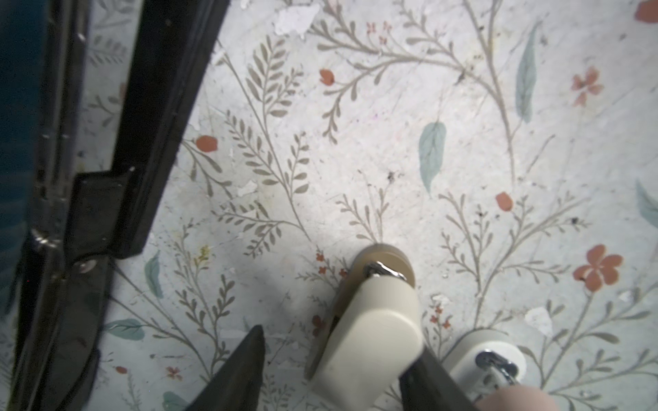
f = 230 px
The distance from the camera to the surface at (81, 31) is 7.4 centimeters.
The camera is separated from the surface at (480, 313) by 10.8 centimeters.
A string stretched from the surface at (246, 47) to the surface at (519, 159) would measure 11.8 centimeters.
